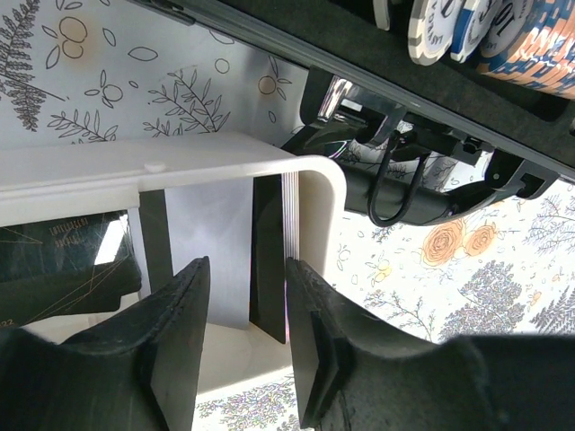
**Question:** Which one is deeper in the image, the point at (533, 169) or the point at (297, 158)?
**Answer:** the point at (533, 169)

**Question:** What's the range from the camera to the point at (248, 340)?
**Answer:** 17.3 cm

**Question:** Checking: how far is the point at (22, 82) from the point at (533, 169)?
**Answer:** 22.8 cm

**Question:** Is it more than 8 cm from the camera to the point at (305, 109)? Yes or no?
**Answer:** yes

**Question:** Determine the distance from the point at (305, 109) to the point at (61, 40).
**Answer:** 8.9 cm

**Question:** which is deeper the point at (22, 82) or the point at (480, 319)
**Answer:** the point at (480, 319)

